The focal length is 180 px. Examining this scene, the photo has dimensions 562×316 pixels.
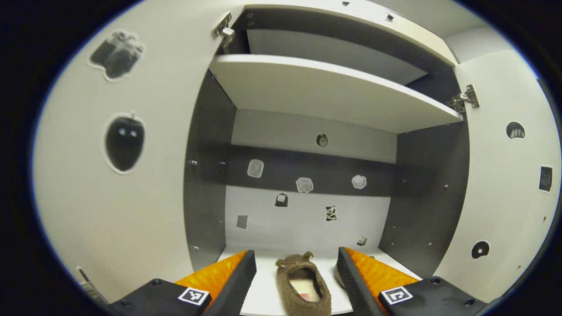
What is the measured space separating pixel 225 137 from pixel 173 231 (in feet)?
0.953

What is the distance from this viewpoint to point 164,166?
5.48 inches

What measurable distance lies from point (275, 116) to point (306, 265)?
15.76 inches

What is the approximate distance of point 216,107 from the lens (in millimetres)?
314

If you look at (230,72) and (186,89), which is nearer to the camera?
(186,89)

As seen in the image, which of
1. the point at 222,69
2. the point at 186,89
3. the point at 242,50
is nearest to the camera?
the point at 186,89

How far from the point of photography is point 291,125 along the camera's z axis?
18.13 inches

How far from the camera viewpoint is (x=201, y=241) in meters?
0.281

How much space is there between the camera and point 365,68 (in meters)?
0.398

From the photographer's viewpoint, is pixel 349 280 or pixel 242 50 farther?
pixel 242 50

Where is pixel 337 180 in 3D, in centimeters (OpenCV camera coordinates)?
(15.6, 6.9, 47.0)

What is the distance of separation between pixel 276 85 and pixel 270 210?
355mm

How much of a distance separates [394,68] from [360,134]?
246 mm

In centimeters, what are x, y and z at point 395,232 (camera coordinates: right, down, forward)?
(34.1, 25.3, 40.8)

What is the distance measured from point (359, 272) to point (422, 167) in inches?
16.18

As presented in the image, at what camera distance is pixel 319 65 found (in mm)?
225

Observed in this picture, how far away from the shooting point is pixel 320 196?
0.470 meters

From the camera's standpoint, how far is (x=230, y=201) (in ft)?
1.513

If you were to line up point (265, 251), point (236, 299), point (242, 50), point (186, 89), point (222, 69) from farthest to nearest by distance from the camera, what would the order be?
point (265, 251)
point (242, 50)
point (222, 69)
point (186, 89)
point (236, 299)

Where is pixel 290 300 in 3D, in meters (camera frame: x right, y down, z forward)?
(0.007, 0.243, 0.185)

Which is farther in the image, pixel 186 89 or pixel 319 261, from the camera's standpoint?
pixel 319 261

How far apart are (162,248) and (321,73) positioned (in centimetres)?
32.2

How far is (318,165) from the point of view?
46.6 cm
